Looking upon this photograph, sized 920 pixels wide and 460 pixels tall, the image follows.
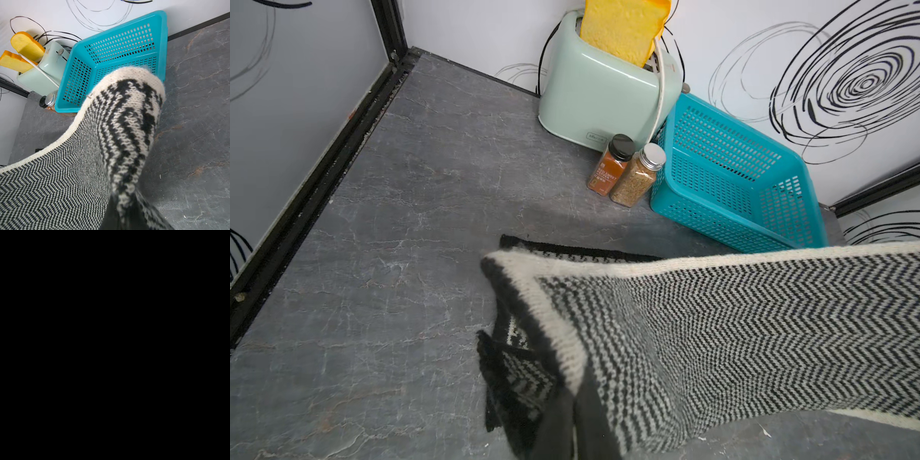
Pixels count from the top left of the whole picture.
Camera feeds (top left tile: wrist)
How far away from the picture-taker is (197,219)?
250 mm

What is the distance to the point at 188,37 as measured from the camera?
0.377 meters

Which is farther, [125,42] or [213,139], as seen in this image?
[125,42]

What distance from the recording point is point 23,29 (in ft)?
1.618

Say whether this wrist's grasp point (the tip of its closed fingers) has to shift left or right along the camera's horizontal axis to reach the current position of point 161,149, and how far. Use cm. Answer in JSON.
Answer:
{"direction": "right", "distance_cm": 11.4}

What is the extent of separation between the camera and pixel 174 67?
0.371 m

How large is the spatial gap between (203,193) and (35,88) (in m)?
0.655

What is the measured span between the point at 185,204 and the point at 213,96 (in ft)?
0.788

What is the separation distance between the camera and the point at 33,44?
478 millimetres

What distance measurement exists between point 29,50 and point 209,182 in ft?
2.189

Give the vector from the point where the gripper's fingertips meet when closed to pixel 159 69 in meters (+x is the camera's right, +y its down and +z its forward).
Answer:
(0.093, -0.144, 0.184)

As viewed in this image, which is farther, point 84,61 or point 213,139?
point 84,61

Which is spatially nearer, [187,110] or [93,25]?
[187,110]

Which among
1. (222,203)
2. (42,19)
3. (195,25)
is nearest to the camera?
(222,203)

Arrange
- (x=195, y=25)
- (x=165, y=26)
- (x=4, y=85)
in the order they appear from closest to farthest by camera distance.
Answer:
1. (x=165, y=26)
2. (x=195, y=25)
3. (x=4, y=85)

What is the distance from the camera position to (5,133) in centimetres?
75.9

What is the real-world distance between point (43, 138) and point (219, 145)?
646 mm

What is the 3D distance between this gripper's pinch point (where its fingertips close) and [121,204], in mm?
35

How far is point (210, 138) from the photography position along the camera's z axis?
27.7 cm

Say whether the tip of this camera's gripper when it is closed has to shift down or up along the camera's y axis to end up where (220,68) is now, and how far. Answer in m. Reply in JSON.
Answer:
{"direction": "up", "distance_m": 0.158}

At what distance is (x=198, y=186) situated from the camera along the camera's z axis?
26.3 cm

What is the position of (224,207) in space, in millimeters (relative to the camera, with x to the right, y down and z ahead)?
(210, 165, 234)

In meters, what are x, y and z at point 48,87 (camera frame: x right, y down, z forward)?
(-0.266, -0.104, 0.533)

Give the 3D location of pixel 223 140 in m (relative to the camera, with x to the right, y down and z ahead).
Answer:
(0.234, 0.051, 0.263)

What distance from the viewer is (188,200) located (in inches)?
10.41

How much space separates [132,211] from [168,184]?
27.6cm

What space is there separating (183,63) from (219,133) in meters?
0.202
